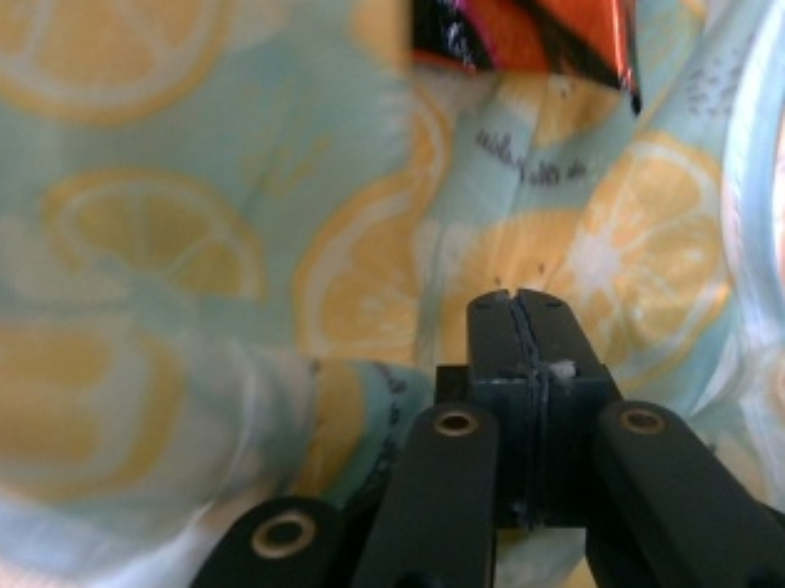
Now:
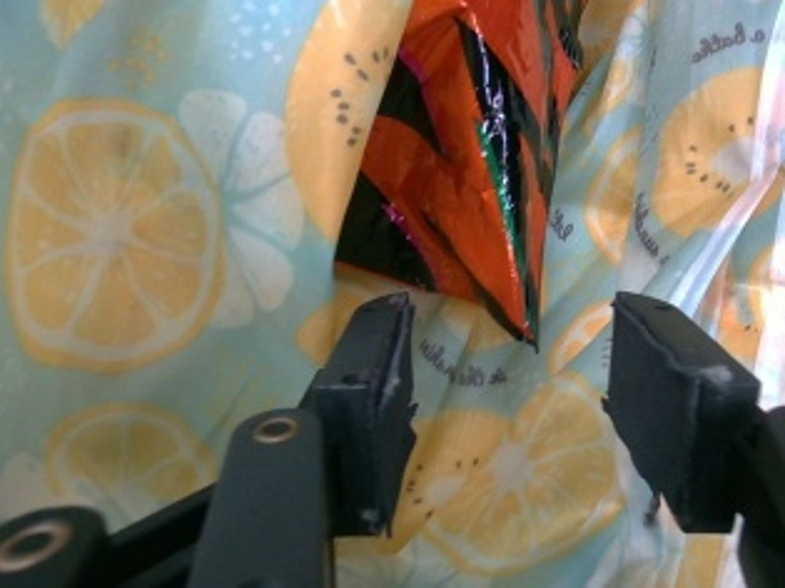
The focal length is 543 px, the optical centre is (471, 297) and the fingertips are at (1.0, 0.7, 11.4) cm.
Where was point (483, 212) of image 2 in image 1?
out of view
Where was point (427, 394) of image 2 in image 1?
[495, 194]
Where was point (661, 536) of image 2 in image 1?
out of view
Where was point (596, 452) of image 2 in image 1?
[695, 222]
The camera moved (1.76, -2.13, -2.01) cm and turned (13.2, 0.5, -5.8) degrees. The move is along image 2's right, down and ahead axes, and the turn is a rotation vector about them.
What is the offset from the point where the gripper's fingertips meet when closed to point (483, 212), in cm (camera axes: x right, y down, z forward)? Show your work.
In image 1: out of view, so can't triangulate
Estimated depth ≈ 12.1 cm
Right of the camera = (x − centre x) × depth ÷ focal length = (483 − 471) × 12.1 ÷ 543 = 0.3 cm
Down from the camera = (y − centre y) × depth ÷ focal length = (212 − 297) × 12.1 ÷ 543 = -1.9 cm
From the fingertips = (right, down, depth) − fingertips = (0.3, -1.9, 12.1) − (1.0, 0.7, 11.4) = (-0.7, -2.6, 0.7) cm
Between the fingers? no
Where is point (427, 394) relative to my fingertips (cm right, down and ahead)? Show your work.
In image 1: (495, 194)
Lens distortion: small
Without the rotation = (495, 194) rotated by (-13.2, -0.5, 5.8) degrees = (494, 323)
Disparity in y = 323 − 394 = -71 px
Pixels from centre = 323 − 297 = 26 px
Depth = (focal length × move down − pixels from centre × move ahead) ÷ disparity = (543 × (-2.13) − 26 × (-2.01)) ÷ (-71) = (-1156.59 − (-52.26)) ÷ (-71) = -1104.33 ÷ (-71) = 15.6 cm
Right of the camera = (x − centre x) × depth ÷ focal length = (427 − 471) × 15.6 ÷ 543 = -1.3 cm
Down from the camera = (y − centre y) × depth ÷ focal length = (394 − 297) × 15.6 ÷ 543 = 2.8 cm
From the fingertips = (right, down, depth) − fingertips = (-1.3, 2.8, 15.6) − (1.0, 0.7, 11.4) = (-2.3, 2.1, 4.2) cm
Between the fingers? no
